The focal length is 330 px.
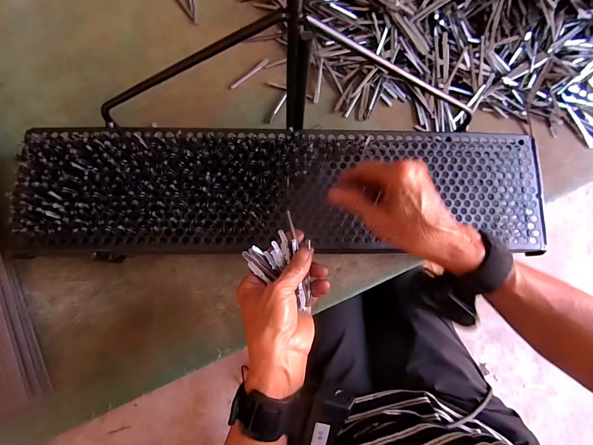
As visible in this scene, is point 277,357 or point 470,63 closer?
point 277,357

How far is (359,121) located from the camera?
1.543 ft

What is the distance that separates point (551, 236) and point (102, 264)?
4.042 ft

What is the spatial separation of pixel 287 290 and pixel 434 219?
0.456 ft

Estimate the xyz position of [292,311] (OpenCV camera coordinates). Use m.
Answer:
(-0.004, 0.079, 0.285)

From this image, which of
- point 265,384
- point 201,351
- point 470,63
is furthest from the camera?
point 470,63

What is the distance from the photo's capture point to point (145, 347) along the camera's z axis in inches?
16.08

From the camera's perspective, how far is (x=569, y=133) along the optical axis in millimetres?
468

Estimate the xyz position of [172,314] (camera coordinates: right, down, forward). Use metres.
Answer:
(-0.157, 0.117, 0.417)

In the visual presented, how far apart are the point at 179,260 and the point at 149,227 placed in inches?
3.32

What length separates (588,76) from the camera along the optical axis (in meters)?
0.461

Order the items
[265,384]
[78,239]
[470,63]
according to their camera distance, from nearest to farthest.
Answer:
[265,384], [78,239], [470,63]

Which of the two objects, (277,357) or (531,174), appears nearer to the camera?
(277,357)

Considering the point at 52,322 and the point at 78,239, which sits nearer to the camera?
the point at 78,239

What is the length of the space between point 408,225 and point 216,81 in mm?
352

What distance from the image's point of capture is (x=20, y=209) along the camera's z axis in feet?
1.160

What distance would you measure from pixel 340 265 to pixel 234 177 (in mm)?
179

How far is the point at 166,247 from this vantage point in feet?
1.184

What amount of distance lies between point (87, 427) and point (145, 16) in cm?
100.9

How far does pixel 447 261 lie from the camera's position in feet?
0.896

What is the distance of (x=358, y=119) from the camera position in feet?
1.543

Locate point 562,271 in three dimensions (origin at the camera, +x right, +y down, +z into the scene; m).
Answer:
(0.850, 0.157, 1.016)

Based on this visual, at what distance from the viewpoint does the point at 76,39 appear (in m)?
0.486
